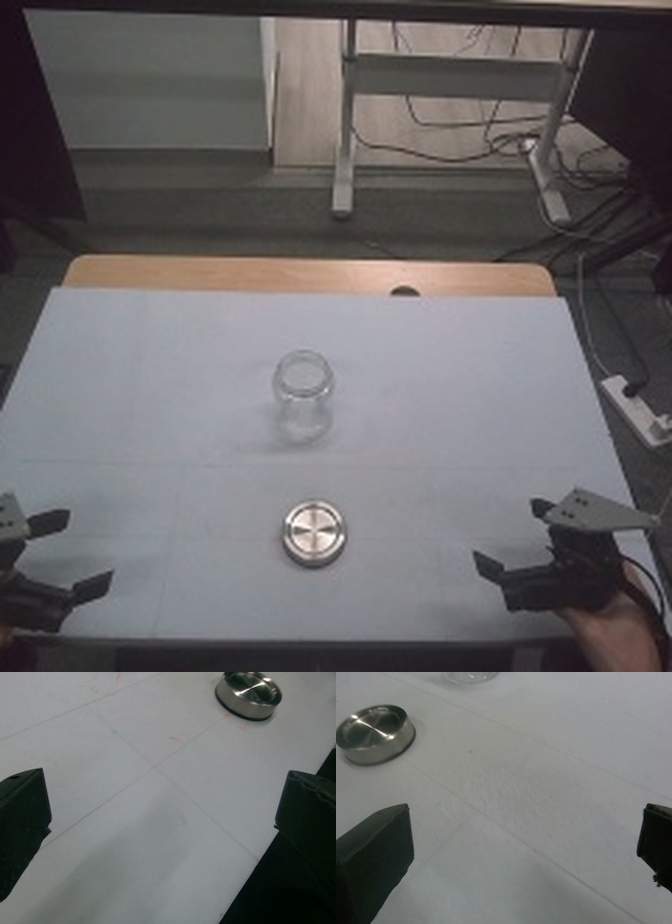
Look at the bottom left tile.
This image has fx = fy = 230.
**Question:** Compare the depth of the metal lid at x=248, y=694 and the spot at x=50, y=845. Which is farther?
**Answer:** metal lid at x=248, y=694

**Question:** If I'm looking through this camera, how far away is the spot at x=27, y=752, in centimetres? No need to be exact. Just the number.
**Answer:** 17

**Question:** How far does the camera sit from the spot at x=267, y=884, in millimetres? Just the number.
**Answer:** 163

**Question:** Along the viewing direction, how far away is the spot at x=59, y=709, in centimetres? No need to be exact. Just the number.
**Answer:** 20

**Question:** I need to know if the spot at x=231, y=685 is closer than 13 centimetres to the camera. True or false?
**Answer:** false

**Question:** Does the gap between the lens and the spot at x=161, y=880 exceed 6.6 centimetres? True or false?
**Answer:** true

